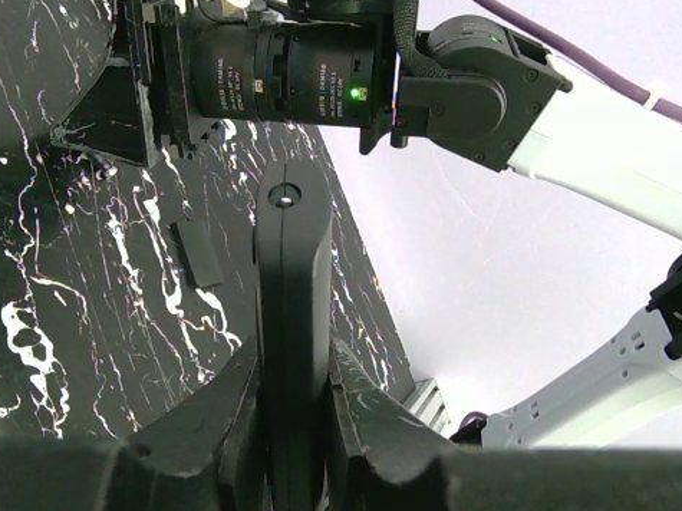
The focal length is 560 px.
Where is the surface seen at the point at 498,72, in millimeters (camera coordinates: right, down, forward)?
(77, -90, 285)

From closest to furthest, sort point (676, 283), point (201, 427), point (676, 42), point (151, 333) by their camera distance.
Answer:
point (201, 427) → point (151, 333) → point (676, 283) → point (676, 42)

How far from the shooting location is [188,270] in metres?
0.438

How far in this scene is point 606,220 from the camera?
76.7 cm

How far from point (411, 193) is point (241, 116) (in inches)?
21.69

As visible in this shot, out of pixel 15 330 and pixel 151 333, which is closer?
pixel 15 330

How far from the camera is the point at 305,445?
4.22 inches

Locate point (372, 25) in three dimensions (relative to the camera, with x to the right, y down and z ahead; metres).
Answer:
(0.016, -0.118, 0.293)

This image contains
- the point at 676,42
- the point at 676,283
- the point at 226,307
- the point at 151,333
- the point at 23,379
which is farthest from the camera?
the point at 676,42

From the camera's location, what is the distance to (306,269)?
0.293ft

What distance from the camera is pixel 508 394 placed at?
0.845 m

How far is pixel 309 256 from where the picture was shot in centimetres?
8.9

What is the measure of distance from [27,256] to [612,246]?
70.8 cm

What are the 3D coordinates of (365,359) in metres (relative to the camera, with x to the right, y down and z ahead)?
(0.029, 0.127, 0.681)

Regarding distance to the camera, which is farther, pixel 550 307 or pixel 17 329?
pixel 550 307

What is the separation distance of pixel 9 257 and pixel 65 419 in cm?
9.7

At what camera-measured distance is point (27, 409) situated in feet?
0.918

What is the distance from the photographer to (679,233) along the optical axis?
0.342m

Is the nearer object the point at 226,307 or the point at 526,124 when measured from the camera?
the point at 526,124

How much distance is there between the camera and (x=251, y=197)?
0.574 metres

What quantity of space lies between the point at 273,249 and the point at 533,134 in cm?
25.3

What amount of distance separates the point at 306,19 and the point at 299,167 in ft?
0.726
